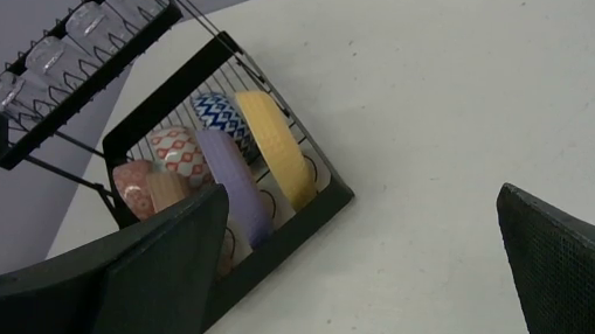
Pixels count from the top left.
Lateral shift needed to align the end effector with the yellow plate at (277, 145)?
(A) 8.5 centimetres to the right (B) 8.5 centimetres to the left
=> (B)
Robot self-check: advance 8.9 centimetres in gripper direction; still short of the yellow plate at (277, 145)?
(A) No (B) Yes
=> (B)
